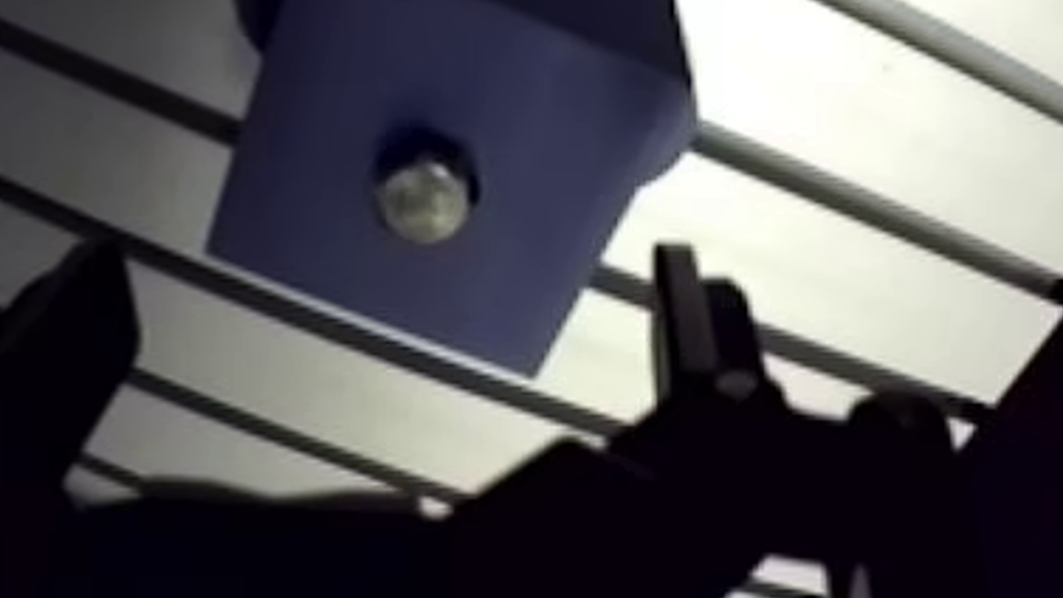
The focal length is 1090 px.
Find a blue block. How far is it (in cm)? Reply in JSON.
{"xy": [475, 32], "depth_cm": 19.0}
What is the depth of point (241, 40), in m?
0.266
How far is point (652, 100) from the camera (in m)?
0.195
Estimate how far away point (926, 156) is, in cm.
27.7
